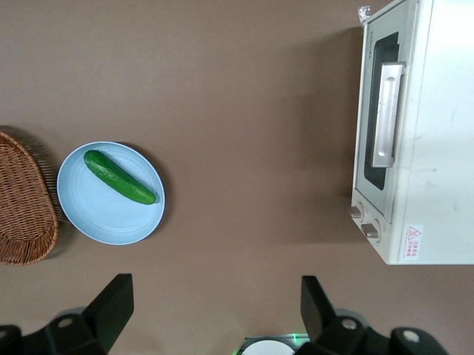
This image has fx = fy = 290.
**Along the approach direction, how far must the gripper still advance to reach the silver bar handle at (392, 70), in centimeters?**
21.5

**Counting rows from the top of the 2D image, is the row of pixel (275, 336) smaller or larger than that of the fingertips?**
larger

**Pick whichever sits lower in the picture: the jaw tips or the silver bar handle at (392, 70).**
the jaw tips

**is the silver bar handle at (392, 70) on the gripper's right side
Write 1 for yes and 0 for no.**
1

